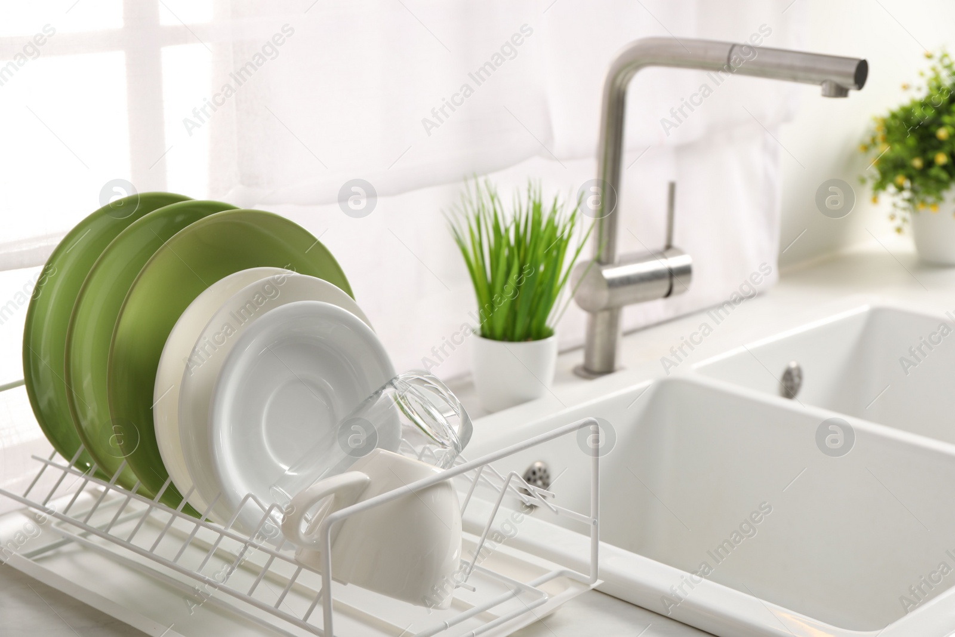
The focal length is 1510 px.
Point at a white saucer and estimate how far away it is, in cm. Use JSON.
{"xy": [214, 361], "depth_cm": 113.1}
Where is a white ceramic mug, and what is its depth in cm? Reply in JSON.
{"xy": [385, 531], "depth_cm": 103.7}
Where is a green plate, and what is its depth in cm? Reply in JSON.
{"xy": [176, 293], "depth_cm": 119.7}
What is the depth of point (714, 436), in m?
1.64
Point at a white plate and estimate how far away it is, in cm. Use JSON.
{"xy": [179, 359], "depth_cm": 115.2}
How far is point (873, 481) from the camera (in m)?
1.53
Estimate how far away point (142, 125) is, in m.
1.39
